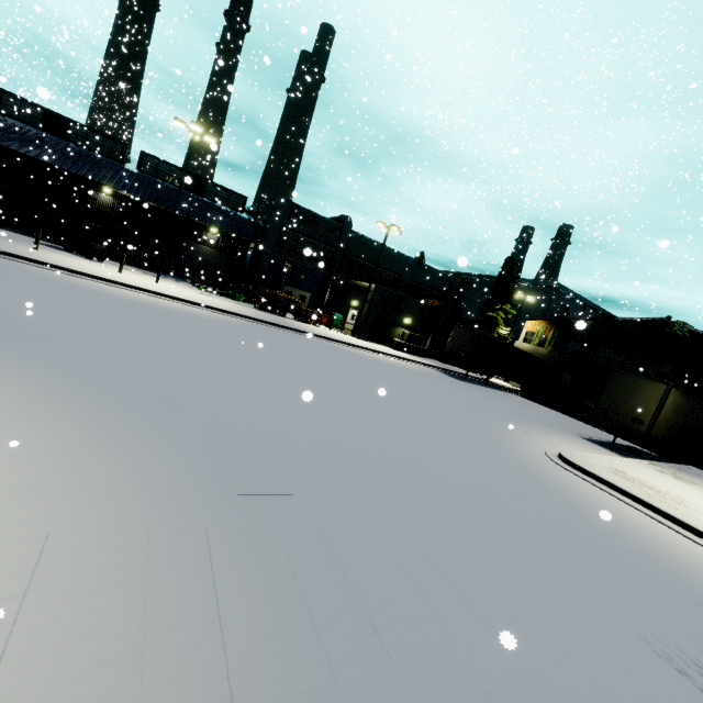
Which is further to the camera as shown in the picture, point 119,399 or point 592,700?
point 119,399

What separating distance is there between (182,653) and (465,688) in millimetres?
2443

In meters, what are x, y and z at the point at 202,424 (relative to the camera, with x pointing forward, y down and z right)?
(6.40, 1.33, -2.71)

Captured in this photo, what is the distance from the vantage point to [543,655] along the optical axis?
12.5 ft

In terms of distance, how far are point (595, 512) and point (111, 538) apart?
1007 cm

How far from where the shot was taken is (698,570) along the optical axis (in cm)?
725

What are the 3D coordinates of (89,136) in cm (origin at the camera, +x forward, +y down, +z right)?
(3322, -2029, -2476)

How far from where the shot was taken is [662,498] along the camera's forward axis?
1109 centimetres

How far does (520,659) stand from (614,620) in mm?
2201

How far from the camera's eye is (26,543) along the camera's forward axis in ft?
10.2

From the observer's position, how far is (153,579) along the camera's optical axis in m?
3.18

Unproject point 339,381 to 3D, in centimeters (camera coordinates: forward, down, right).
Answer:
(1349, 116, -44)

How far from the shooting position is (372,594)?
151 inches

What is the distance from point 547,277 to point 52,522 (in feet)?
235

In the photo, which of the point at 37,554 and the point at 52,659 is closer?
the point at 52,659

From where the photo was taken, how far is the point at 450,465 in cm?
857

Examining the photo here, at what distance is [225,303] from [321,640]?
23.5 metres

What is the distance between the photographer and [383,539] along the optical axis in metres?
4.83

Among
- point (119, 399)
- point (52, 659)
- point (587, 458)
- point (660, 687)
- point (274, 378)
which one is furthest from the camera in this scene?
point (587, 458)

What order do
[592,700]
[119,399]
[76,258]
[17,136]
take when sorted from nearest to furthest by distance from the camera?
[592,700], [119,399], [76,258], [17,136]

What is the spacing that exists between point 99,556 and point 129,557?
0.79 feet

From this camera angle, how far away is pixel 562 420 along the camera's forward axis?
24375 mm

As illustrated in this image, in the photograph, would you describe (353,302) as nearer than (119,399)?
No
